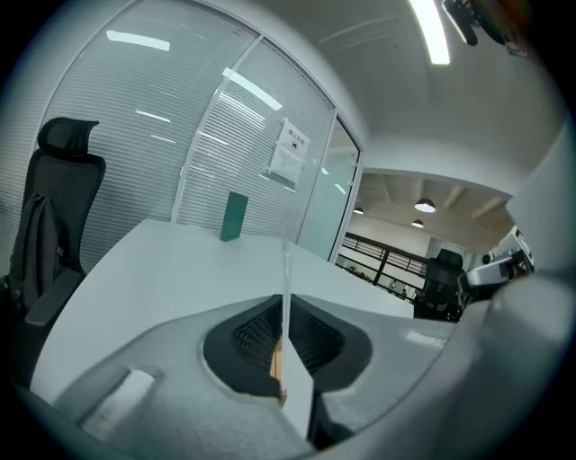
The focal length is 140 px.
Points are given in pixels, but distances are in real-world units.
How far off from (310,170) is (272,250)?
0.928 m

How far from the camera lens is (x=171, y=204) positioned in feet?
2.113

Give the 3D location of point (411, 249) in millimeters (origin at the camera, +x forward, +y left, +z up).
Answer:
(4065, -4779, -816)

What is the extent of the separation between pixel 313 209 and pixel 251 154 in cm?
86.1

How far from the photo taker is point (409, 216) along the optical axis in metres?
4.090

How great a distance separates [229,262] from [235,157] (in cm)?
70.0

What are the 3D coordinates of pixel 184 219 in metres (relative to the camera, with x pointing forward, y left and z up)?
(0.710, 0.613, 0.051)

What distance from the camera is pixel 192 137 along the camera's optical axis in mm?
609

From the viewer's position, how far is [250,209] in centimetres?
99.0

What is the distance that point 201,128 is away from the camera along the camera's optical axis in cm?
61.8

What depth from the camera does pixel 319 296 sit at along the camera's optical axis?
426 millimetres

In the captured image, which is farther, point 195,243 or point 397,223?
point 397,223

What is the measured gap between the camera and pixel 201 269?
0.366 metres

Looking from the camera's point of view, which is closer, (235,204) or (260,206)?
(235,204)

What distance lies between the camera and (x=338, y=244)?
6.816ft

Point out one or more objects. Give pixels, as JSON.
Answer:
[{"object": "card", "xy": [285, 297]}]

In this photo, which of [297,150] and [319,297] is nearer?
[319,297]

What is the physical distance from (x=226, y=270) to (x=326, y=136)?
1593 millimetres
